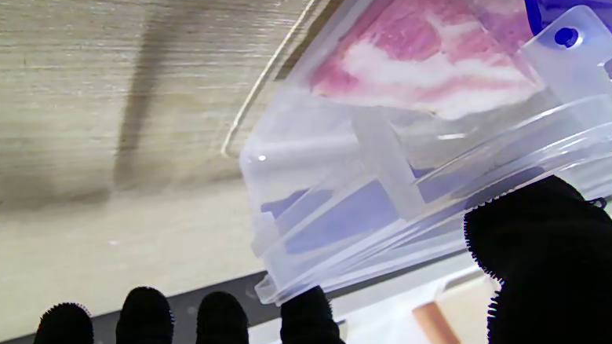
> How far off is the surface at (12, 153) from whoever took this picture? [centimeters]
That's 12.8 centimeters.
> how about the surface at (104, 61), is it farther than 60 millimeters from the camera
Yes
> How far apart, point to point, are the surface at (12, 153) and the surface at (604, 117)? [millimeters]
I get 156 millimeters.
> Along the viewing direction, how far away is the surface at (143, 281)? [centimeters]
35.2 centimeters.
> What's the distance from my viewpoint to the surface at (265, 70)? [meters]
The depth is 0.143 meters.
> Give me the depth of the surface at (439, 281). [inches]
27.8 inches.
